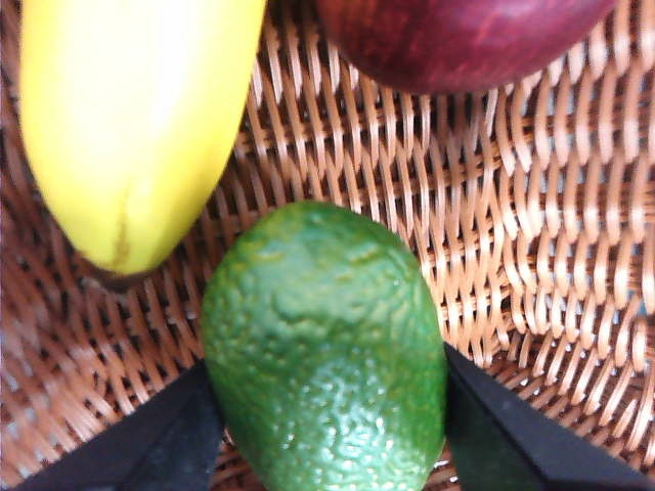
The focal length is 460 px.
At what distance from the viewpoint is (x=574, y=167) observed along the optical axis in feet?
0.403

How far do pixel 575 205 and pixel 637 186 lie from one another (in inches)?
0.66

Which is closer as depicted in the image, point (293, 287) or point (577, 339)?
point (293, 287)

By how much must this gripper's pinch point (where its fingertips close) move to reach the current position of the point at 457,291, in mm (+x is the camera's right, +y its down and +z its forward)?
(39, -15, 29)

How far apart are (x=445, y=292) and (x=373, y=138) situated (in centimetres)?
5.5

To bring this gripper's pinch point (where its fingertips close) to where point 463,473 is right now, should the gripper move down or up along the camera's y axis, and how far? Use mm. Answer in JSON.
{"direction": "down", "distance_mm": 19}

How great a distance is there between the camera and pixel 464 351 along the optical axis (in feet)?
0.520

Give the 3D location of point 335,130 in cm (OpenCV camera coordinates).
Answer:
(0.0, -3.2, 12.9)

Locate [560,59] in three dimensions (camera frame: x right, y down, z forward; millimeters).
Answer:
(57, -47, 117)

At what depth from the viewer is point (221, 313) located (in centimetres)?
8.9

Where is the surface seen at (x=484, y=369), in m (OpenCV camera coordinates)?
(0.052, 0.043, 0.161)

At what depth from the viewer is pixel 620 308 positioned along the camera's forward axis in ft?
0.417

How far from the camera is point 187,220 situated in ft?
0.322

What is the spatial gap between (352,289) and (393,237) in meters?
0.018

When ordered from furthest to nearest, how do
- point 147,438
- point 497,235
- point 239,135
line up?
point 497,235
point 239,135
point 147,438

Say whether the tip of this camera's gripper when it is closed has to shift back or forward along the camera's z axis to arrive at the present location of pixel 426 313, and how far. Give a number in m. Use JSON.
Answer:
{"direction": "back", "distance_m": 0.030}

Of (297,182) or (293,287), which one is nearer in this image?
(293,287)

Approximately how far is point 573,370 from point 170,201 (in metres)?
0.126

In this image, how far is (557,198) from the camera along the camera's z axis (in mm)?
131

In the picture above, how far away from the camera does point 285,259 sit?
86 mm

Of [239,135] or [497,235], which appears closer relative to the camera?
[239,135]

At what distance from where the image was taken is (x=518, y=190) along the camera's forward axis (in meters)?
0.138

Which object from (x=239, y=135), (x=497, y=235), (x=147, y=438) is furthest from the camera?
(x=497, y=235)

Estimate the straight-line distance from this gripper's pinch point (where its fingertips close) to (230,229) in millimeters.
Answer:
46

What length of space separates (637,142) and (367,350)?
0.267ft

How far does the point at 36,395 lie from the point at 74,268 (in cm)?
3.3

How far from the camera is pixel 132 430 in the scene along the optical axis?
8.1cm
